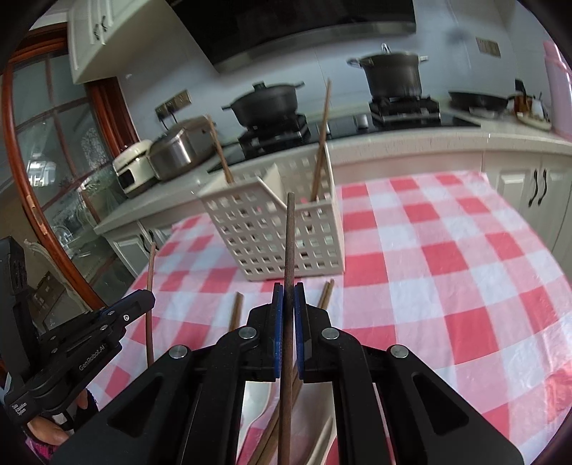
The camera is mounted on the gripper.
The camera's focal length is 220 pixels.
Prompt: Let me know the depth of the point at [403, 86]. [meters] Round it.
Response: 0.48 m

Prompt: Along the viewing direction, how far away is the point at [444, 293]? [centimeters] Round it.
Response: 19 cm

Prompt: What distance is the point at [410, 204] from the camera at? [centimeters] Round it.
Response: 35 cm

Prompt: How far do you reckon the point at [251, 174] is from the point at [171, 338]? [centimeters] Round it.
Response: 26 cm

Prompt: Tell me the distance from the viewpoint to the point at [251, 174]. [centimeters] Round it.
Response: 29 cm

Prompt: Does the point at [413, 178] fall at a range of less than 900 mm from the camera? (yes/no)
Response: Yes

